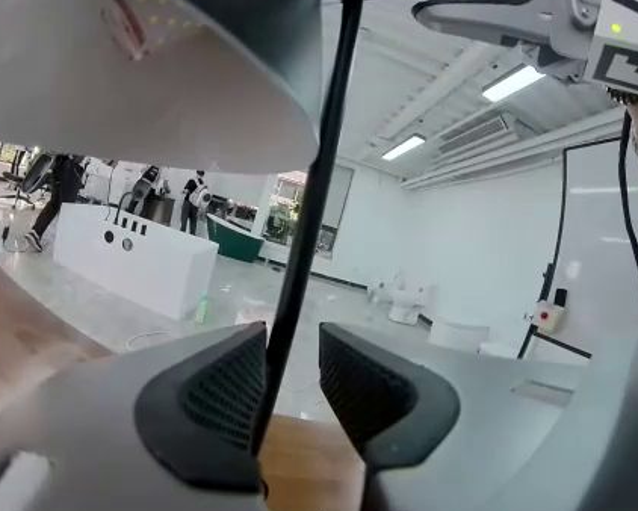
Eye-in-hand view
Of point (224, 351) and the thin lamp stem at (315, 171), which is a longer way from the camera? Tell me briefly. -> The more distant is the thin lamp stem at (315, 171).
If I'm looking through this camera, how far away is point (460, 292)? Tell me briefly. -> About 10.1 ft.
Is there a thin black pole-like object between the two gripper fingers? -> Yes, a thin black pole-like object runs between the two gripper fingers.
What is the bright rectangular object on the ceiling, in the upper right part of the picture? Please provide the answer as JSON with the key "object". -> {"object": "ceiling light"}
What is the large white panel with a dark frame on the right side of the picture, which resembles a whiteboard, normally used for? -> A whiteboard is normally used for writing and drawing with erasable markers.
From this vantage point, how far off is point (448, 108)? Tell me briefly. -> Somewhere near 7.6 ft.
Is the distance from the camera to point (337, 316) greater than the distance to point (339, 216)? -> no
